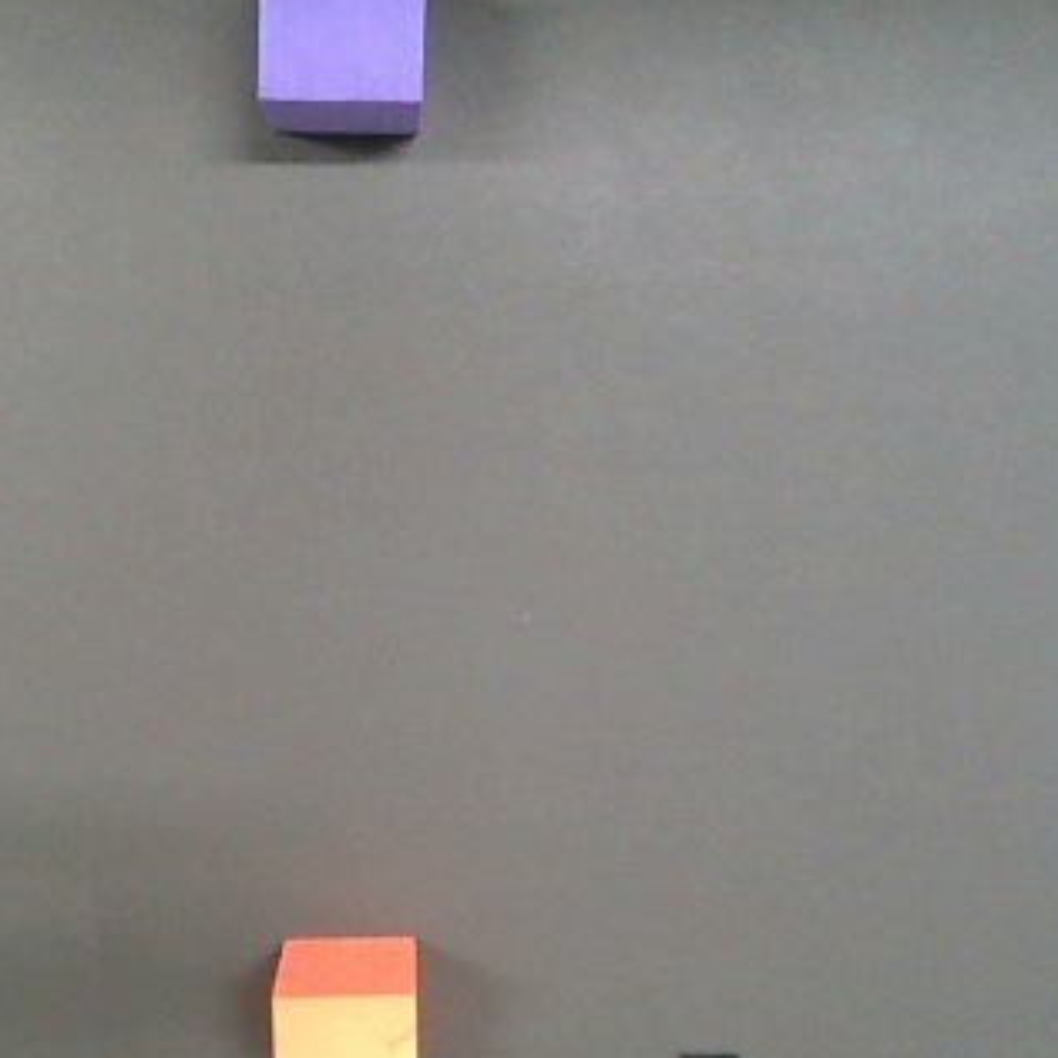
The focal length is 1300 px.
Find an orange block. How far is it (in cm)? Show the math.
Position in the image: (347, 1036)
Edge pixels: (270, 1034), (418, 1034)
Size in the image = 418 - 270 = 148 px
Physical size ~ 6.3 cm
Distance = focal length * physical size / size in the image = 1300 * 6.3 / 148 = 55.3 cm
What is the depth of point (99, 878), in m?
0.599
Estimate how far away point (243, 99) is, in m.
0.538
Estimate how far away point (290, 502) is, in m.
0.566
